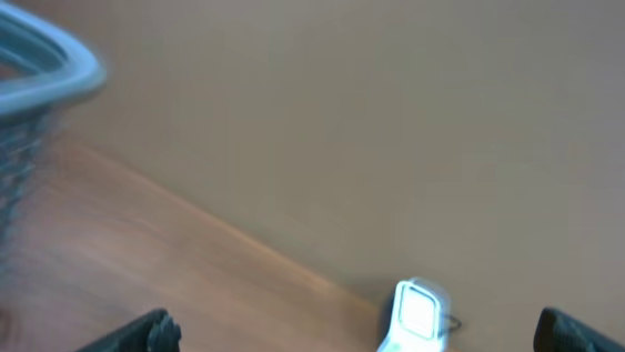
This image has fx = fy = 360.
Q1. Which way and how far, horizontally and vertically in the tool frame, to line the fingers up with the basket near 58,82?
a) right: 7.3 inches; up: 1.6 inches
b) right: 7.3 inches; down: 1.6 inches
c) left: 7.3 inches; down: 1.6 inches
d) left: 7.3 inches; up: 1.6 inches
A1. d)

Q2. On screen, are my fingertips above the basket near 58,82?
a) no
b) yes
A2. a)

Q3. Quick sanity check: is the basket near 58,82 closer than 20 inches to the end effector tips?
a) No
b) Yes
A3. b)

